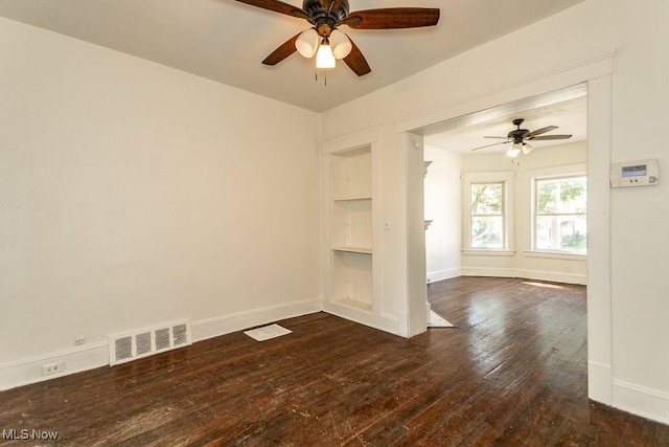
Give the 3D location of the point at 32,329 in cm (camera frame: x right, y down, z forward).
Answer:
(-240, 84, 246)

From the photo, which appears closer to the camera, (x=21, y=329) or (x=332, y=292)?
(x=21, y=329)

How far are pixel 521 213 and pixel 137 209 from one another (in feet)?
23.3

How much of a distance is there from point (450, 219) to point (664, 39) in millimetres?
5204

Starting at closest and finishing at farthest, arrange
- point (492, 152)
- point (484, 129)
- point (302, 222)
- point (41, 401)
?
1. point (41, 401)
2. point (302, 222)
3. point (484, 129)
4. point (492, 152)

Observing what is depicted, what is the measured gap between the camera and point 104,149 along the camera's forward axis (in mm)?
2787

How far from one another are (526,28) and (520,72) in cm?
33

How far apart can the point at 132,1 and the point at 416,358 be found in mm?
3595

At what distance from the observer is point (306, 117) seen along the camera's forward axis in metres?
4.29

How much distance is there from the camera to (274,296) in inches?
155

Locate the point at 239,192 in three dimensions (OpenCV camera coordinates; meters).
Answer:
(-1.11, -0.37, 3.63)

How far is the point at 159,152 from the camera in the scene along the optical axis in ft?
10.1

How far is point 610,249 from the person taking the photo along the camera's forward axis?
6.80ft

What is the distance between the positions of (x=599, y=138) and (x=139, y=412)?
358 centimetres

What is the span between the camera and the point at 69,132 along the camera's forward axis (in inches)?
104

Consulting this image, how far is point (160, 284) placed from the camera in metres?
3.07

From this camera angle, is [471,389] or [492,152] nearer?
[471,389]

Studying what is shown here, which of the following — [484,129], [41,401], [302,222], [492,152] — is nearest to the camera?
[41,401]

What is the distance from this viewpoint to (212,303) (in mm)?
3410

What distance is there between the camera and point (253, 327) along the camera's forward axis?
145 inches

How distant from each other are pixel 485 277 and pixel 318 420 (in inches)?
234

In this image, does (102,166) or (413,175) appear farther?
(413,175)

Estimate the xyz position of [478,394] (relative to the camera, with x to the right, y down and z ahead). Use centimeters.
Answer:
(103, 122, 222)
